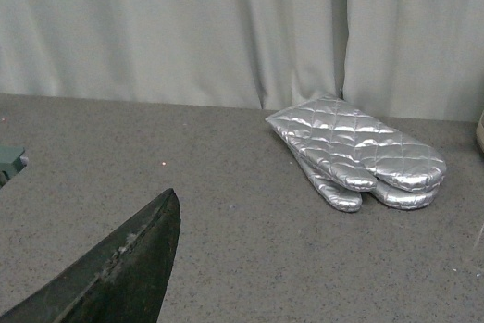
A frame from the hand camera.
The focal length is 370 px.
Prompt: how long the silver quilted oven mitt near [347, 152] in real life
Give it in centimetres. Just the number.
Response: 27.6

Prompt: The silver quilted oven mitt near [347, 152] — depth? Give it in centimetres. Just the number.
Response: 54.4

